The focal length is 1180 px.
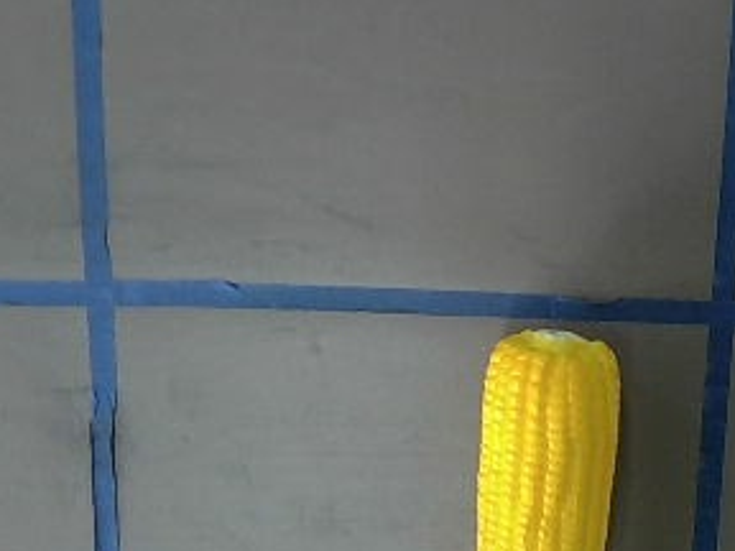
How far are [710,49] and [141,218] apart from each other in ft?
0.732

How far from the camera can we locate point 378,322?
18.25 inches

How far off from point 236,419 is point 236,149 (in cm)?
10.5

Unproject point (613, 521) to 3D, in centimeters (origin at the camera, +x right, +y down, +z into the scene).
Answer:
(9.8, 9.9, 46.2)

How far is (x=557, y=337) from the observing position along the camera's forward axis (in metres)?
0.426

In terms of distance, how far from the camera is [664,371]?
452 millimetres

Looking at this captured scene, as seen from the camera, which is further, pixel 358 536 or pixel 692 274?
pixel 358 536

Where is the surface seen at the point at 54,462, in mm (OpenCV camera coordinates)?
(-122, 75, 486)

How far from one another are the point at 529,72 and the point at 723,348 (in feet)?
0.425

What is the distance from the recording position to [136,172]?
0.467 meters

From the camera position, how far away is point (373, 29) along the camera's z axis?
1.474ft

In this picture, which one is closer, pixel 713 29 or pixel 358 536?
pixel 713 29

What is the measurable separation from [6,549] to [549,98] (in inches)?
11.04

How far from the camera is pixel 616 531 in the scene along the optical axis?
463mm

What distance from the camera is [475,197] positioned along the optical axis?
45.3 cm

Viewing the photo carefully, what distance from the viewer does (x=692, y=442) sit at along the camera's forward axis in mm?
454

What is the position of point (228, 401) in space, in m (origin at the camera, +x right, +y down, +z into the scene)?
(-0.054, 0.050, 0.475)

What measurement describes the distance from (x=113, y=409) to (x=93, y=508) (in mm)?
42

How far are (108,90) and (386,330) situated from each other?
135mm

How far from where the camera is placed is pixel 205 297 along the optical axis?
470 mm
